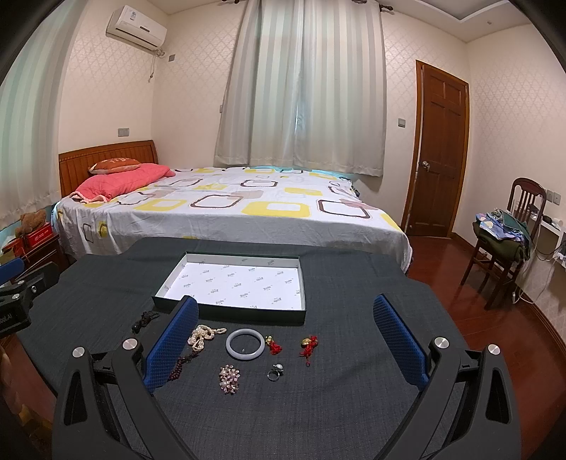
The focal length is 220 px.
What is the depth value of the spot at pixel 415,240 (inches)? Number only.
83.8
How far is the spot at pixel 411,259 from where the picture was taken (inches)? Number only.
29.5
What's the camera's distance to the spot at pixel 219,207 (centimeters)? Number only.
85.5
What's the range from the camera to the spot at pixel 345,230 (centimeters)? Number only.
74.0
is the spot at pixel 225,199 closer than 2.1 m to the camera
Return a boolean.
true
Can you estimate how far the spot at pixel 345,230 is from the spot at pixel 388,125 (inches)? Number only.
68.1
